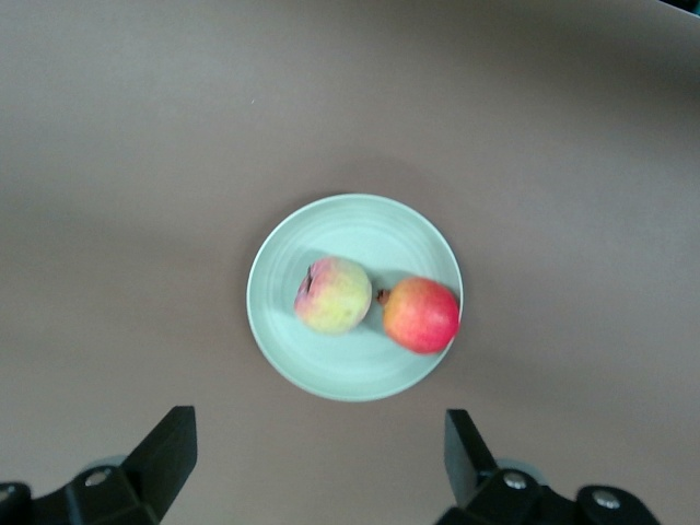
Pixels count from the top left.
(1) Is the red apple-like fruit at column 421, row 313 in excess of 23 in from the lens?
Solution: Nope
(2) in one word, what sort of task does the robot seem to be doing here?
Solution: grasping
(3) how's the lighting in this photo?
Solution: it's soft and a bit dim, with gentle shadows on the surface.
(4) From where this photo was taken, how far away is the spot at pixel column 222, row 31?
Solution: About 16.1 in
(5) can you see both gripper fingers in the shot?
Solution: yes, both are visible
